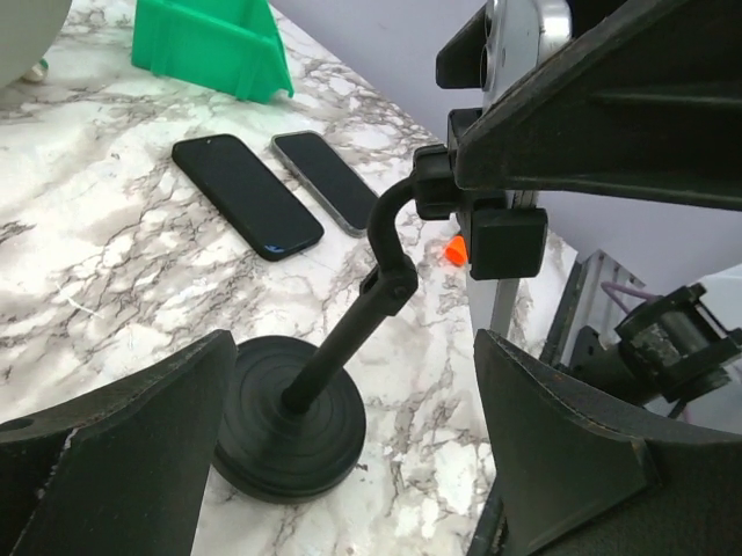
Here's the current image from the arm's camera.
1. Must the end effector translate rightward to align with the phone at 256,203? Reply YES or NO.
NO.
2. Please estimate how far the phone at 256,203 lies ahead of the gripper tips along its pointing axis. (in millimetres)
243 millimetres.
